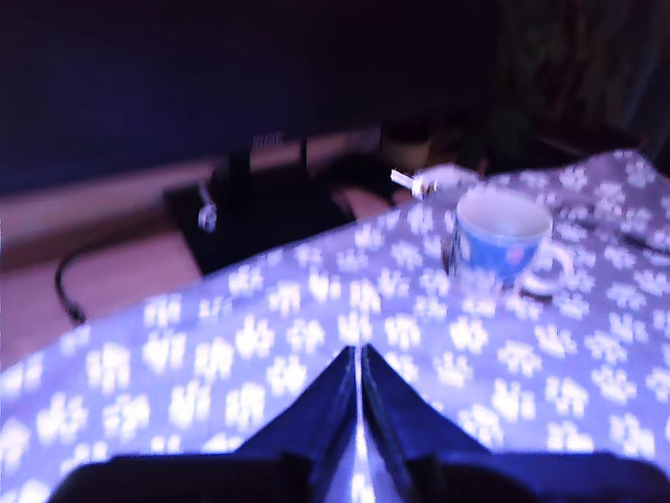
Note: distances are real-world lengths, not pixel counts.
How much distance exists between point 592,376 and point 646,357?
0.193ft

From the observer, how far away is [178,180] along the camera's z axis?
1.873ft

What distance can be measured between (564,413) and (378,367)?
30.6 cm

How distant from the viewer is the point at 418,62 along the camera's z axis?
48.4cm

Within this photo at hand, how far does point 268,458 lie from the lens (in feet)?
0.180

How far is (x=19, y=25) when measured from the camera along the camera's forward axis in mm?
313

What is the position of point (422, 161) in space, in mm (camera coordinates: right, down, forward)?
(114, -127, 639)

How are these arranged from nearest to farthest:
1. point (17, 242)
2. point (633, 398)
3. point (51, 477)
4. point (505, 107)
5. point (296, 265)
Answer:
point (51, 477)
point (633, 398)
point (296, 265)
point (17, 242)
point (505, 107)

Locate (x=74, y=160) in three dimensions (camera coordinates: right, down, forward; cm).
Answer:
(-21.0, -7.6, 37.9)

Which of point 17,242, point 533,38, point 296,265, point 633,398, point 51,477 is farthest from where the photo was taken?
point 533,38

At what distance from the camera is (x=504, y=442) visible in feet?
1.098

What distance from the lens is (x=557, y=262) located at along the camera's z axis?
1.627ft

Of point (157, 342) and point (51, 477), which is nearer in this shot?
point (51, 477)

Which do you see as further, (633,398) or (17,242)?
(17,242)

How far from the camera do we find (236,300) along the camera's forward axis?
1.378ft

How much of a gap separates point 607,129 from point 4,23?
0.675 m

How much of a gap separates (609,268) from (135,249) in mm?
492

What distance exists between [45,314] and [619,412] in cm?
48.0

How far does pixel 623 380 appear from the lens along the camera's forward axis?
14.98 inches

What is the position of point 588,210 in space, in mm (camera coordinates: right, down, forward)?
(289, -52, 548)

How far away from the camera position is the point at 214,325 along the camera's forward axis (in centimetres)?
39.4

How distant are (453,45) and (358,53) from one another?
0.116m

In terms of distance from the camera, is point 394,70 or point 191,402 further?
point 394,70
